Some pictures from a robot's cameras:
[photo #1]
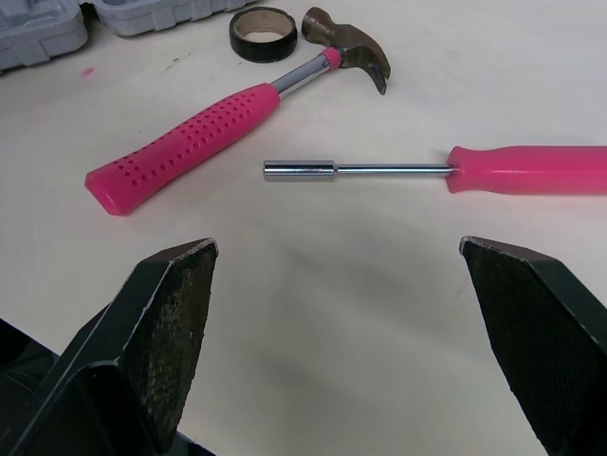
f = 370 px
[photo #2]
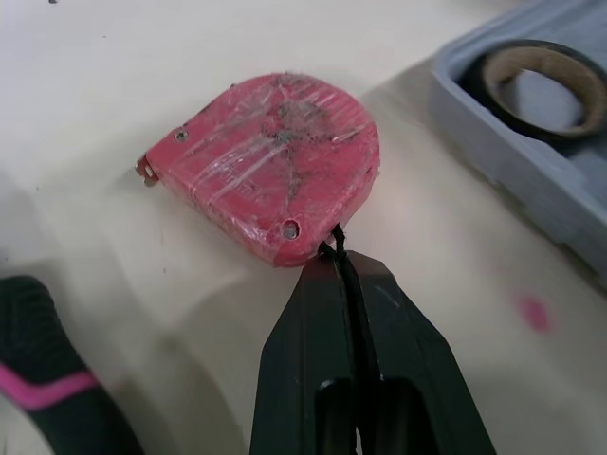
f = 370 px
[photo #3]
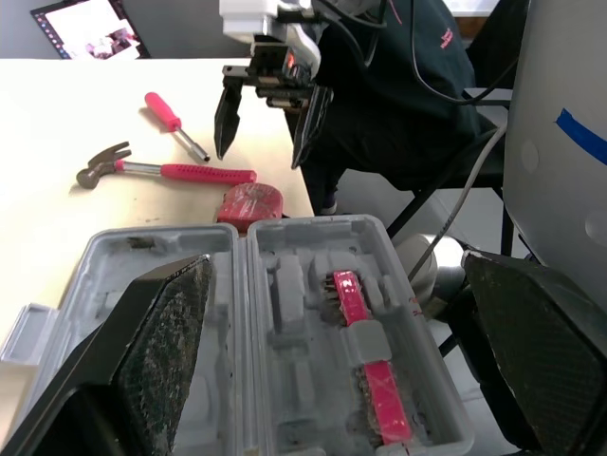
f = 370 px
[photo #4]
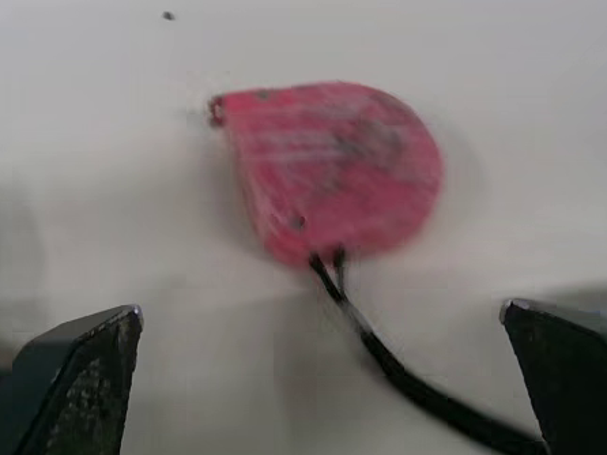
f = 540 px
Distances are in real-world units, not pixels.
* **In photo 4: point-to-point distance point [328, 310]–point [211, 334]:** 3 cm
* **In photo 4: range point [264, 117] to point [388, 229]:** 5 cm
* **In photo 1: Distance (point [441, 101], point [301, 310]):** 15 cm
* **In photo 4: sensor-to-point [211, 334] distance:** 13 cm
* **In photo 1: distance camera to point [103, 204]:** 16 cm
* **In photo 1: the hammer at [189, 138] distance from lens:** 17 cm
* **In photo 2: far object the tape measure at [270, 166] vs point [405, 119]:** point [405, 119]
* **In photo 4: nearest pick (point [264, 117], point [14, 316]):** point [14, 316]
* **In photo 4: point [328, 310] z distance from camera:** 13 cm
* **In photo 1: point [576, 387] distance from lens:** 6 cm
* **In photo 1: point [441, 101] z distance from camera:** 21 cm
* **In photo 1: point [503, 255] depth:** 8 cm
